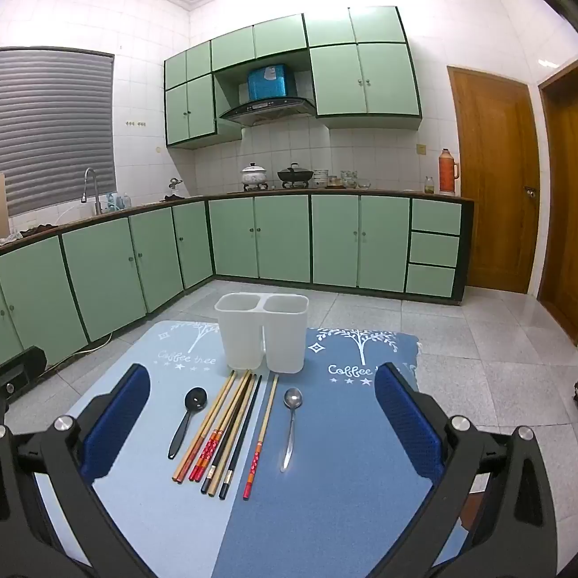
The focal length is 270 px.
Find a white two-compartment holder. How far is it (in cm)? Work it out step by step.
Position in the image: (255, 322)
Edges: (220, 328), (305, 335)
Size in pixels = √((305 − 220)² + (335 − 328)²) = 85 px
True size ≈ 14.1 cm
Distance = focal length × true size ÷ size in pixels = 270 × 14.1 ÷ 85 = 44.8 cm
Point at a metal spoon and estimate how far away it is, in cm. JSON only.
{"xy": [292, 396], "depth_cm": 39.5}
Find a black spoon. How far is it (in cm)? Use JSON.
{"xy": [196, 398], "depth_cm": 39.4}
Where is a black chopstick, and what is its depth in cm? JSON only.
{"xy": [238, 448], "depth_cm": 31.3}
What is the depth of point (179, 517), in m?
0.214
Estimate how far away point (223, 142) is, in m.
2.508
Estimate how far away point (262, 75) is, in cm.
183.9
